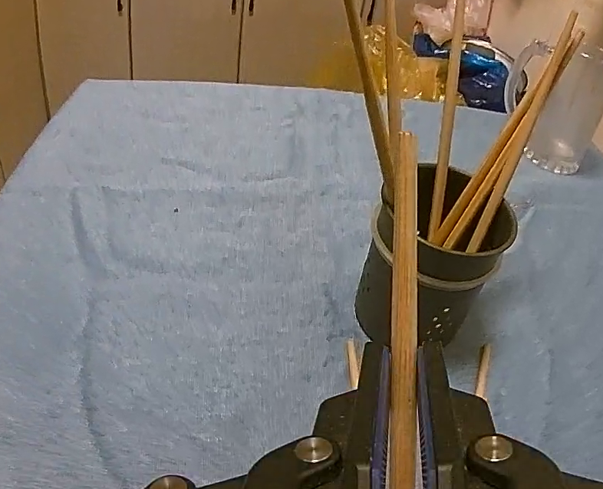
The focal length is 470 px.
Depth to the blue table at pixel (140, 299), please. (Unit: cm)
31.4cm.
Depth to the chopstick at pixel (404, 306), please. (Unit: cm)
12.3cm.
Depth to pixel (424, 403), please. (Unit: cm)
9.4cm.
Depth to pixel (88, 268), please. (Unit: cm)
32.8cm.
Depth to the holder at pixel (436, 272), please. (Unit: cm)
24.3cm.
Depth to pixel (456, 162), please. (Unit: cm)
48.0cm.
